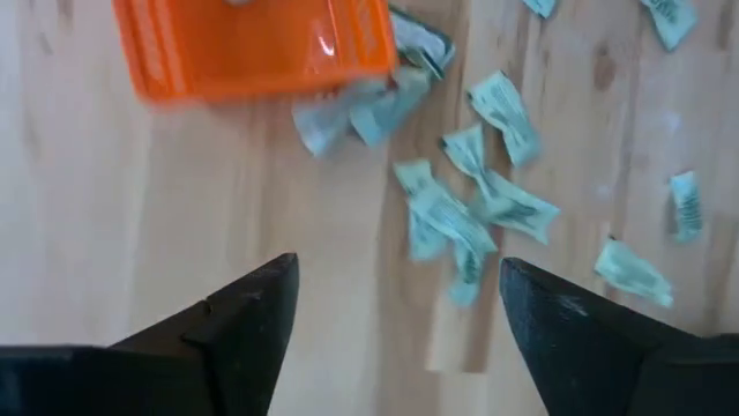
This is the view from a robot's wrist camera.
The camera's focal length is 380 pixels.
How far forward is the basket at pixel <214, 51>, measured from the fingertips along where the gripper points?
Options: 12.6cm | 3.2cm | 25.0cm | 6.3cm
12.6cm
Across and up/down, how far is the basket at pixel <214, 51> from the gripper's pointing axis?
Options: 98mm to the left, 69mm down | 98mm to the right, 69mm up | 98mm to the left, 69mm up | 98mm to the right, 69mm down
98mm to the left, 69mm up
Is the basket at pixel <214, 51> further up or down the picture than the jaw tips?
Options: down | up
up
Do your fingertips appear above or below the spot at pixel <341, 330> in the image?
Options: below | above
above
